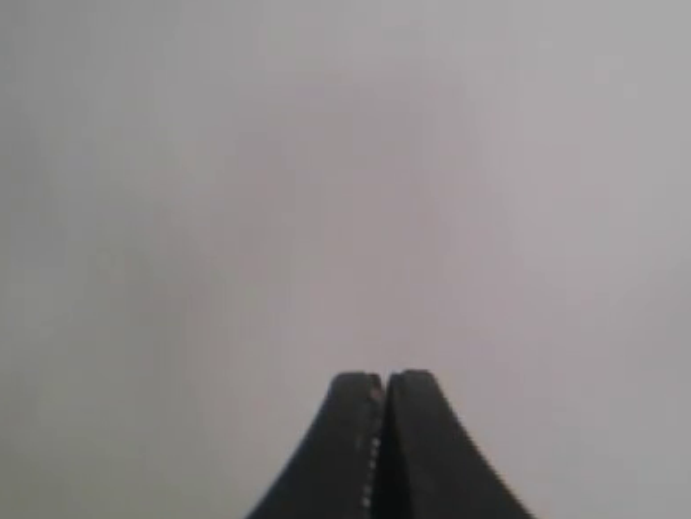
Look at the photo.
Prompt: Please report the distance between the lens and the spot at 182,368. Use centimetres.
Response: The distance between the lens and the spot at 182,368 is 86.3 centimetres.

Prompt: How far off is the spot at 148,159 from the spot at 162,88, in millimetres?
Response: A straight line from the spot at 162,88 to the spot at 148,159 would be 71 millimetres long.

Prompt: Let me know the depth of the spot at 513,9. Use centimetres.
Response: In this image, the depth of the spot at 513,9 is roughly 62.7 centimetres.

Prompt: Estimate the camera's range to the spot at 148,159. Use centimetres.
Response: Measured from the camera, the spot at 148,159 is 83.7 centimetres away.

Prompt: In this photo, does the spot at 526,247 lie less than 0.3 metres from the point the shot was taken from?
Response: no

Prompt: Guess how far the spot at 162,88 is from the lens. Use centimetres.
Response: Looking through the camera, the spot at 162,88 is about 81.2 centimetres away.

